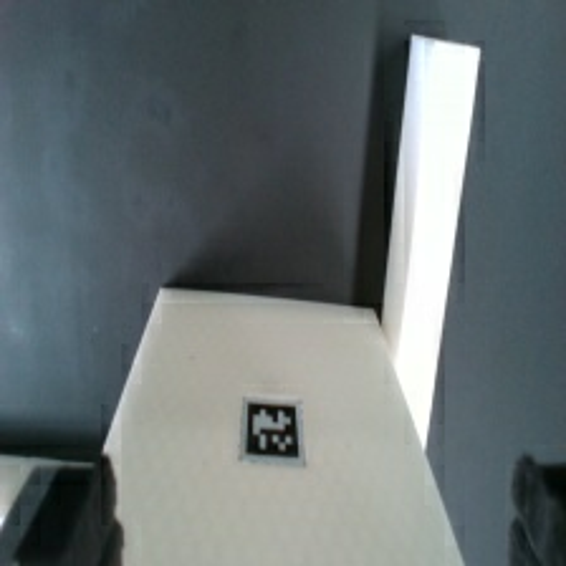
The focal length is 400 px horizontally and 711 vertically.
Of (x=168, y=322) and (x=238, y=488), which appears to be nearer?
(x=238, y=488)

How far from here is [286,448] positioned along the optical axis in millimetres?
145

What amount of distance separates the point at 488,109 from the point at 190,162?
0.155 meters

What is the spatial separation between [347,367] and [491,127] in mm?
108

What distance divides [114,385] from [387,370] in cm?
15.2

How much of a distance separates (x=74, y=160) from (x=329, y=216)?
132 mm

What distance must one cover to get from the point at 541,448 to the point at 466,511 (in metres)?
0.052

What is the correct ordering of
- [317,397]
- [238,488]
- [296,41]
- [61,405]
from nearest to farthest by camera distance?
[238,488] < [317,397] < [296,41] < [61,405]

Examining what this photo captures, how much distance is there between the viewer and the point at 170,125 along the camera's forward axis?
20.1 centimetres

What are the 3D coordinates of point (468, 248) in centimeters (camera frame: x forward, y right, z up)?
(22.3, 10.1, 0.9)

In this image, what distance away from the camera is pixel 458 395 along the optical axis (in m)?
0.242

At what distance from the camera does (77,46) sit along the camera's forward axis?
0.627ft

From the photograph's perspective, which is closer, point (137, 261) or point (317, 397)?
point (317, 397)

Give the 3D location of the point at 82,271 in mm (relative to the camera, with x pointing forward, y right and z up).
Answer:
(214, -109, 2)

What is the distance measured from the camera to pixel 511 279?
0.229m

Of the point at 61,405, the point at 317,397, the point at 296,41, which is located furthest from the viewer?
the point at 61,405

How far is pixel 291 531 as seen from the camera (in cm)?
12.2

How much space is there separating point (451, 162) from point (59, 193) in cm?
19.2

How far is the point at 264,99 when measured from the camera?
201 millimetres

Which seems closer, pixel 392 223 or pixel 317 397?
pixel 317 397

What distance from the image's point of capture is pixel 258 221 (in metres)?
0.213

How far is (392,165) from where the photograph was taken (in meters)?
0.211

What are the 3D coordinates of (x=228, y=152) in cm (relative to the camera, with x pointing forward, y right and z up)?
(20.5, -3.0, 3.6)
